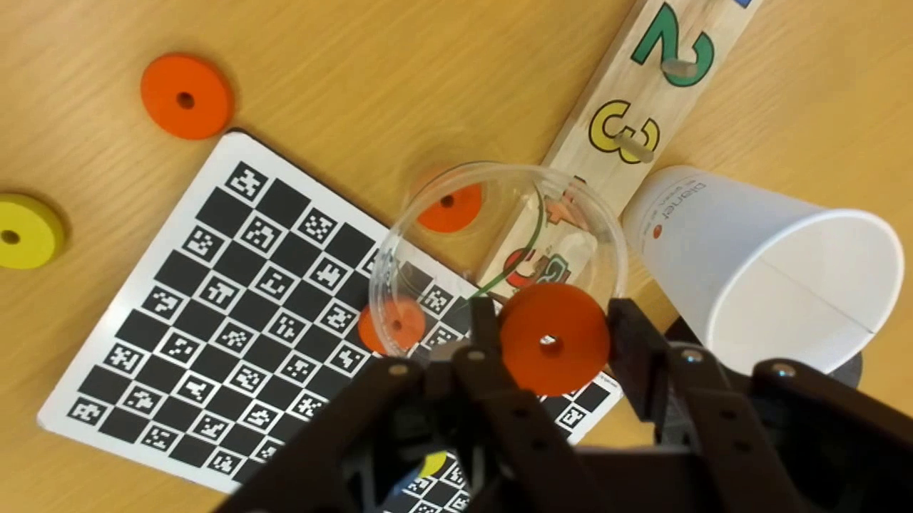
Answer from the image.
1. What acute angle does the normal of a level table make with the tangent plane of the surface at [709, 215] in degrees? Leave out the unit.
6
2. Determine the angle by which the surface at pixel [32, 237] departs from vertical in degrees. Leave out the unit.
89
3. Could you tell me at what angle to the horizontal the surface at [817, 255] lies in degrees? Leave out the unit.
82
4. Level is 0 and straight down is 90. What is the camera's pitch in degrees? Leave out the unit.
61
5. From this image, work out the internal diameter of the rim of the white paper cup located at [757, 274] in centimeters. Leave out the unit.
8.0
